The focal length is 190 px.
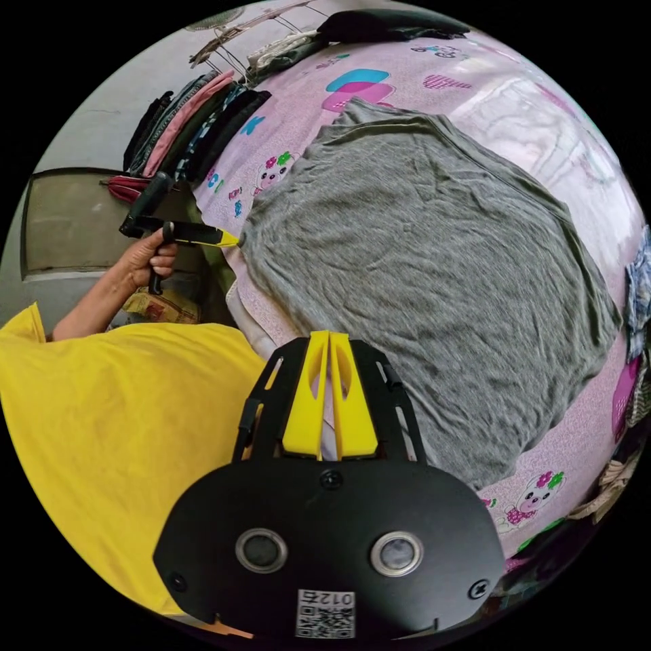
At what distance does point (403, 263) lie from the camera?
180 mm

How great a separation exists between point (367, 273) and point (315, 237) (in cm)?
8.0

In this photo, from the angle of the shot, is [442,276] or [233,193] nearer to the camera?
[442,276]

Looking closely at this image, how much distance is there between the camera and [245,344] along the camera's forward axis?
30.2 centimetres

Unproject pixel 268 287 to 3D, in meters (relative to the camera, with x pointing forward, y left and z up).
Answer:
(0.257, 0.078, 0.061)

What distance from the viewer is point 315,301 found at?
231 millimetres

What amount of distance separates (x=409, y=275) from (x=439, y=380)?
0.11 meters

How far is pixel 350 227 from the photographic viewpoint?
204 millimetres

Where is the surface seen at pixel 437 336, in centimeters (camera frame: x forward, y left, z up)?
(16.6, -11.0, -0.4)

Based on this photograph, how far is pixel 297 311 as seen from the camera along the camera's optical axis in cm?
23.6

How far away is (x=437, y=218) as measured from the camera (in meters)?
0.16

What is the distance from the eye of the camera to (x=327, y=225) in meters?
0.21

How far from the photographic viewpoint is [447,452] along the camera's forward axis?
16.6 centimetres

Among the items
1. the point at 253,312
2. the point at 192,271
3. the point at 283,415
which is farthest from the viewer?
the point at 192,271

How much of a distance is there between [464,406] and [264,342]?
278 mm

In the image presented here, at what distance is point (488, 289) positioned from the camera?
5.47 inches

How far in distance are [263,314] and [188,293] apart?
2.03 m

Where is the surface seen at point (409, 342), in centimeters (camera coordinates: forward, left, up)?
(17.8, -8.5, -1.0)

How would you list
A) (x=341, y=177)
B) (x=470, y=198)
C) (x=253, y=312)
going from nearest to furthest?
(x=470, y=198) < (x=341, y=177) < (x=253, y=312)

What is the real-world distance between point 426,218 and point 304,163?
214mm

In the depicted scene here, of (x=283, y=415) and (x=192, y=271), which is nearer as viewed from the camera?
(x=283, y=415)

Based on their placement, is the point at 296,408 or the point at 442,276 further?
the point at 442,276

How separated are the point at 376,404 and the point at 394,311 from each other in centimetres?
13.0
